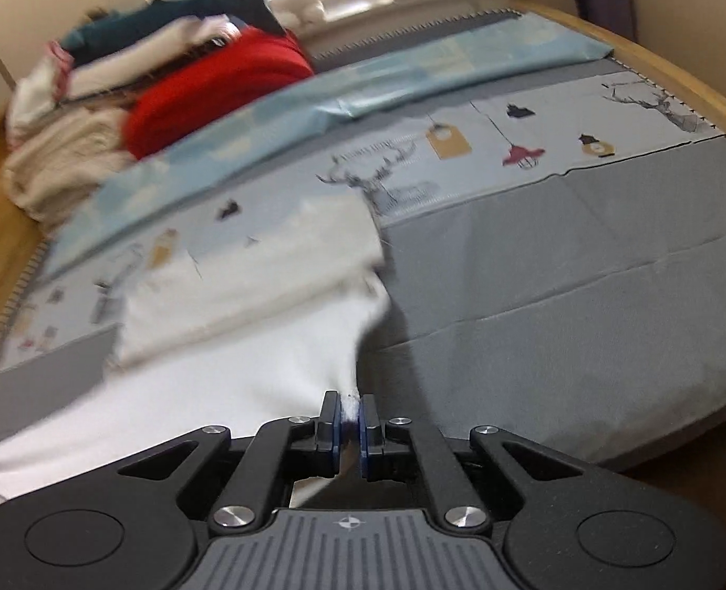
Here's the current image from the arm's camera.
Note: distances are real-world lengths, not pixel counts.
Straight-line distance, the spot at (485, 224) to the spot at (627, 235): 19.1cm.
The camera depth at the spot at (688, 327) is 30.7cm.
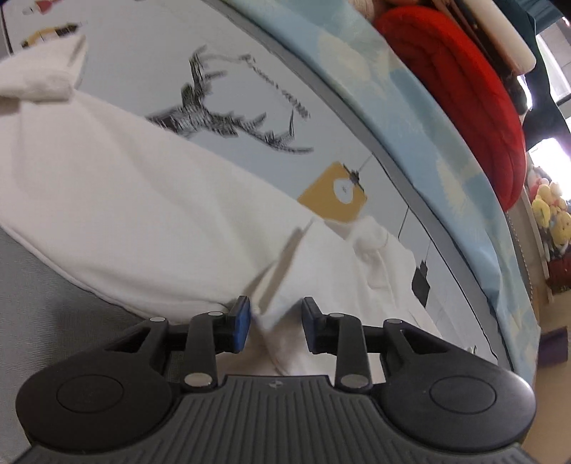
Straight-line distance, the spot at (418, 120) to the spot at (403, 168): 16.1cm.
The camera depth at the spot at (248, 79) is 26.5cm.
